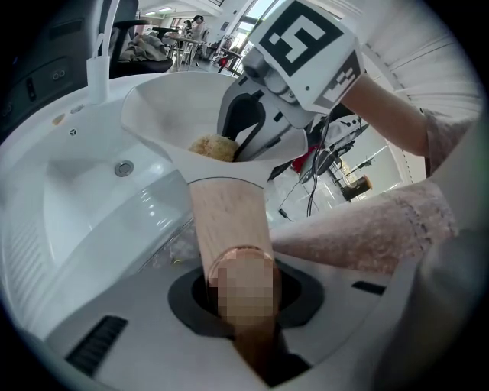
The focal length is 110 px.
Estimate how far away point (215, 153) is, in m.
0.131
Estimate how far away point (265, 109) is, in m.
0.110
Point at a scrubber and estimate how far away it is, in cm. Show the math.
Location: (212, 147)
Endpoints: (195, 140), (235, 153)
Size in pixels = sqrt((235 - 195)^2 + (153 - 140)^2) = 42 px
True size: about 5.4 cm
Distance = focal length * true size / size in pixels = 110 * 5.4 / 42 = 14.1 cm
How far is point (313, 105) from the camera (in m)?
0.067
